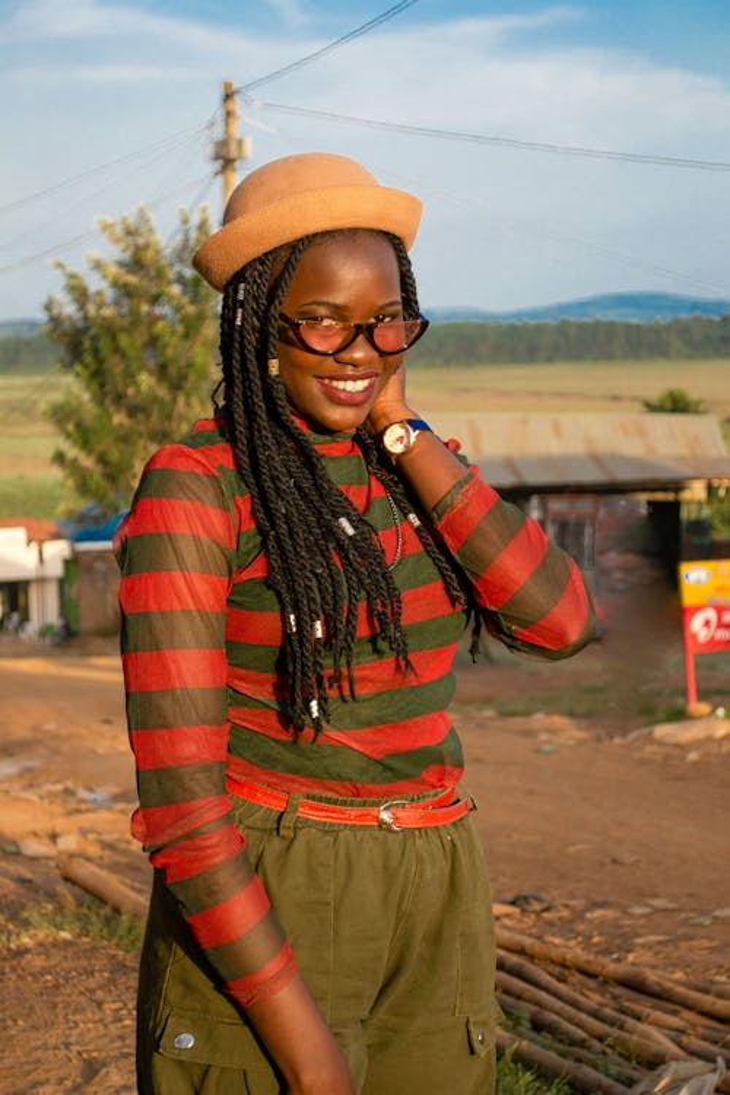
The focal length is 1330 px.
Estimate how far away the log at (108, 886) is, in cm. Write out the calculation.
Endpoints: (58, 858), (146, 913)
Real size ≈ 42.3 cm
Apparent size = sqrt((146 - 58)^2 + (913 - 858)^2) = 104 px
Distance from the camera = focal length * real size / apparent size = 1330 * 42.3 / 104 = 541.0 cm
